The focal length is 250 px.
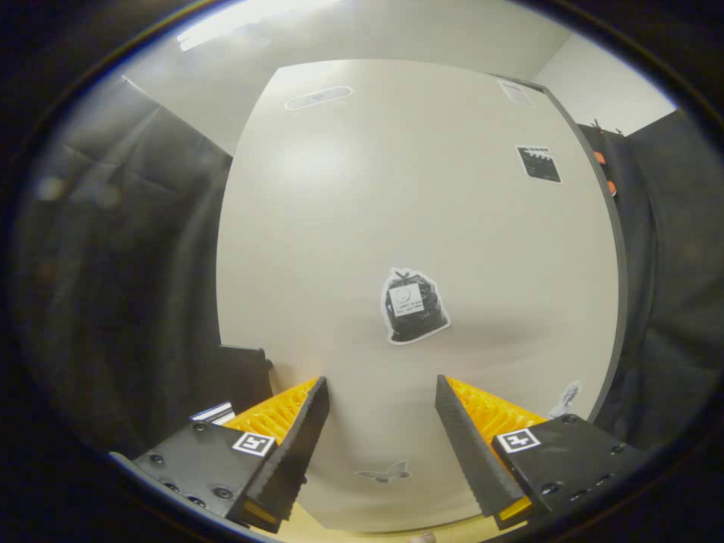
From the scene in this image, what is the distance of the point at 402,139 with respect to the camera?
0.143m

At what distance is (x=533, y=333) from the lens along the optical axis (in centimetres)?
11.2

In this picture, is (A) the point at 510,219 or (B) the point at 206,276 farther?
(B) the point at 206,276

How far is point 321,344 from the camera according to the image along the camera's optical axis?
13.1 cm

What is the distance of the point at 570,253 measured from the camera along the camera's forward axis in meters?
0.114

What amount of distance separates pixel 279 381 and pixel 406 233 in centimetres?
12.6

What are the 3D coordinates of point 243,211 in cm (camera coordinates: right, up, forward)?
(-8.3, 4.8, 15.3)

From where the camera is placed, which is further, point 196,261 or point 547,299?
point 196,261

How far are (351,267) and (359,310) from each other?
0.027 meters

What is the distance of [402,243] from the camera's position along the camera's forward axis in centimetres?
13.2

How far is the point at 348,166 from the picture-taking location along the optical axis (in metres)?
0.146

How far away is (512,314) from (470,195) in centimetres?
8.3

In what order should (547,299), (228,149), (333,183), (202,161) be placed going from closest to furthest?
(547,299)
(333,183)
(202,161)
(228,149)

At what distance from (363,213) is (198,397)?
85.1cm

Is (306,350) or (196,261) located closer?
(306,350)

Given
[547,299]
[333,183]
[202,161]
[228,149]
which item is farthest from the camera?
[228,149]

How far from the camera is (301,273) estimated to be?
13.9cm

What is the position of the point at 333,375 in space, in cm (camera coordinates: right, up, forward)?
(-1.7, -6.7, 12.7)

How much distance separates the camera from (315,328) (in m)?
0.133

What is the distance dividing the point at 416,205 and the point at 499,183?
5.8 centimetres

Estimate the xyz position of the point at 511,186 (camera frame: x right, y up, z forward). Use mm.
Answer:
(92, 63, 127)

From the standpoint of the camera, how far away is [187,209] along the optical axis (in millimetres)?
661

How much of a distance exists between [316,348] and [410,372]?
54 millimetres
